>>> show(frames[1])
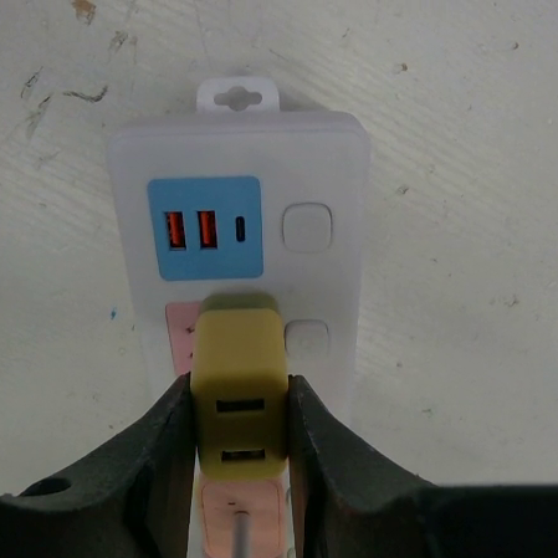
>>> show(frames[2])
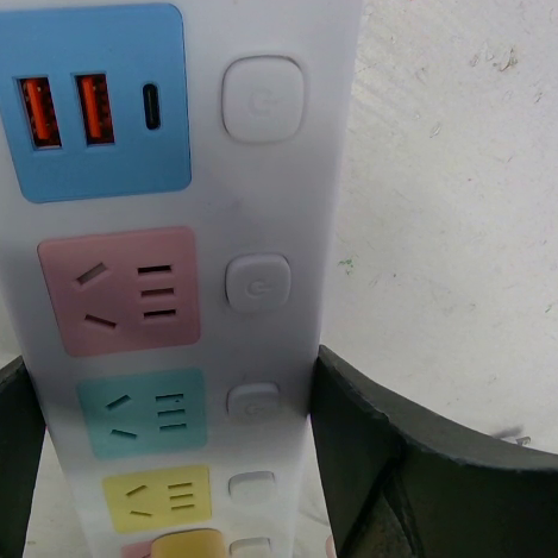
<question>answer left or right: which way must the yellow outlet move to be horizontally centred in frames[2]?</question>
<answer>Right.</answer>
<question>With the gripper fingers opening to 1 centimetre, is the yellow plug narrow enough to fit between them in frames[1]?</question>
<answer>No.</answer>
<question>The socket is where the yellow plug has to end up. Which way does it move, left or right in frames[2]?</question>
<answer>Left.</answer>
